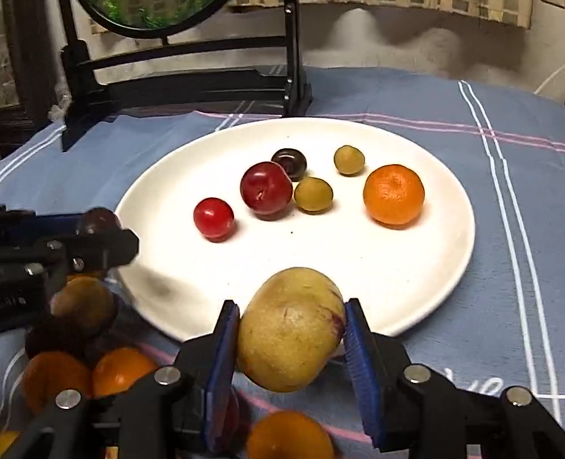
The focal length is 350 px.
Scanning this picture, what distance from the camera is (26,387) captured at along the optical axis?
0.13 meters

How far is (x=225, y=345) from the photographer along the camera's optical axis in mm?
97

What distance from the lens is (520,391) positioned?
0.06 meters

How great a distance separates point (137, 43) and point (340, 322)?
1.35 m

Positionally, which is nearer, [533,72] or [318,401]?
[318,401]

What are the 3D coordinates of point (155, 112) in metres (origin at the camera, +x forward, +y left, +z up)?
(0.472, 0.190, 0.173)

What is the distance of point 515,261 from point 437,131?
0.18m

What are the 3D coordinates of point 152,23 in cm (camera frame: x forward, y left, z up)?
(37.1, 17.1, 26.5)

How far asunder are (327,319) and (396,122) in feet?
1.01

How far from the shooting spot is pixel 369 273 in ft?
0.70

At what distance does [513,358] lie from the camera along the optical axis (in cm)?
15.1

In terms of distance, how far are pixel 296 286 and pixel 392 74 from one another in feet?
1.56

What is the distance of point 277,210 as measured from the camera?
0.823 ft

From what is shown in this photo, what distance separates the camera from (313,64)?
0.99m

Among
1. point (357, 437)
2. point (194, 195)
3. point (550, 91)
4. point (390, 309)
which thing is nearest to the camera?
point (357, 437)

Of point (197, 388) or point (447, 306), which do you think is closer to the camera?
point (197, 388)

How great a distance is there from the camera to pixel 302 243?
23.9 cm
